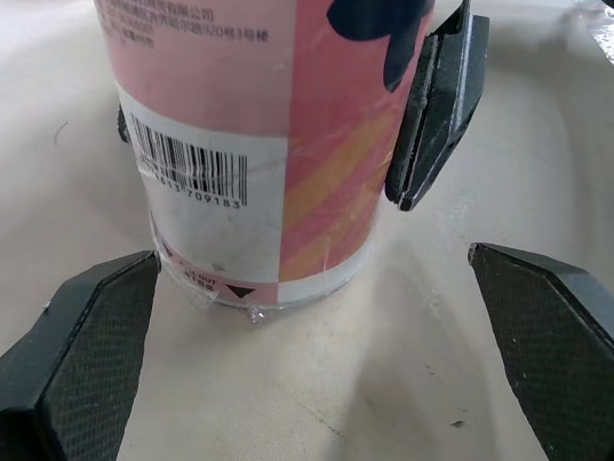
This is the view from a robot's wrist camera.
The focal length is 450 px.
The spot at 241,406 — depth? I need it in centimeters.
Roughly 10.0 cm
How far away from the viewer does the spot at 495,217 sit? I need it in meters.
Roughly 0.144 m
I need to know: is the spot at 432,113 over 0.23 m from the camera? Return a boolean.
False
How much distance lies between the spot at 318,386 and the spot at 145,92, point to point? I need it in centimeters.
Roughly 7.3 cm
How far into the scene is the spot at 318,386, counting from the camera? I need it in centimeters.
Roughly 10.5 cm
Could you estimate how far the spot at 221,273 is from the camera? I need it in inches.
Roughly 3.9 in
